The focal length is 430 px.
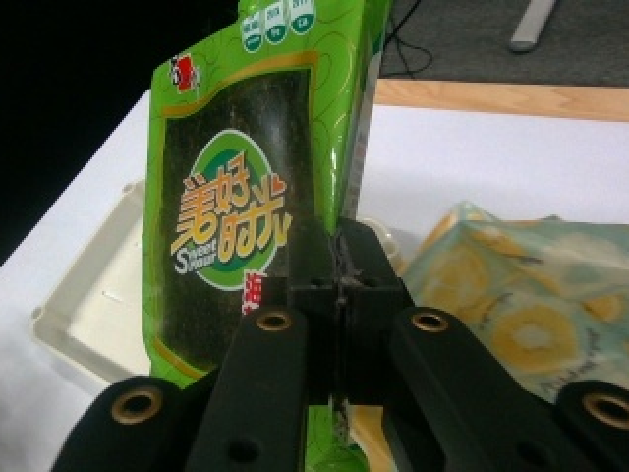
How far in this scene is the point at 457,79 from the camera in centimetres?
133.8

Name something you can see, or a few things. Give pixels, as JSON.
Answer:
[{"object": "packet", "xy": [248, 185]}]

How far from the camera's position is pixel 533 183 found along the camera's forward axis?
14.41 inches

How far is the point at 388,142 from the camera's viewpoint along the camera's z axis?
1.437 ft

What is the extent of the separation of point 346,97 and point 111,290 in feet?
1.369

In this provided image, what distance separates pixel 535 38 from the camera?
1275mm

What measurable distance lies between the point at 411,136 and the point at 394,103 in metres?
0.072

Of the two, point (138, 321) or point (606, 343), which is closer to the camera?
point (606, 343)

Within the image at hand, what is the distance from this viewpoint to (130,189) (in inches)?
18.50

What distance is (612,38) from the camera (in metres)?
1.230

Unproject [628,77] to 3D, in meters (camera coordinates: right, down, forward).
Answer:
(0.799, -0.405, 1.145)

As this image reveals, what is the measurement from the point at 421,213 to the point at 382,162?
0.074 metres

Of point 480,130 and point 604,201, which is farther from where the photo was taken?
point 480,130

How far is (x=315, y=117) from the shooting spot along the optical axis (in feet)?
0.371

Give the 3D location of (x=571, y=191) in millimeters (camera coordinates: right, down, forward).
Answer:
(203, -35, 353)

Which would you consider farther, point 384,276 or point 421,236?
point 421,236

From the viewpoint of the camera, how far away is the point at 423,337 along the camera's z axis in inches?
2.65

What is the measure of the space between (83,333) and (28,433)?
9.9cm
